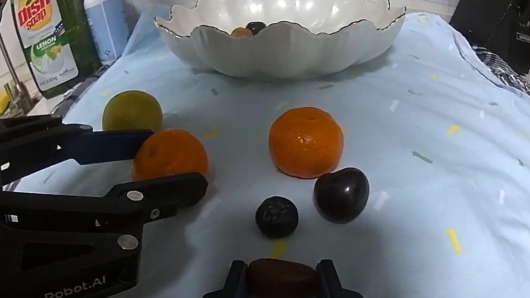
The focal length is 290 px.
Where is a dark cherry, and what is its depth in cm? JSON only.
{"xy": [341, 192], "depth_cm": 13.8}
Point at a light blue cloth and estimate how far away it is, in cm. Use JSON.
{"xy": [487, 235], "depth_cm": 13.4}
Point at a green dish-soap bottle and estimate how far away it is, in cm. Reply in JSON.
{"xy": [59, 46], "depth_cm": 27.5}
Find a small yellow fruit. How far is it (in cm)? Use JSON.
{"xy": [132, 109], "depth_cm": 17.4}
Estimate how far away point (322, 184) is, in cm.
14.5
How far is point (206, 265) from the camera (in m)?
0.133
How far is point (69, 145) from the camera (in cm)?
12.1
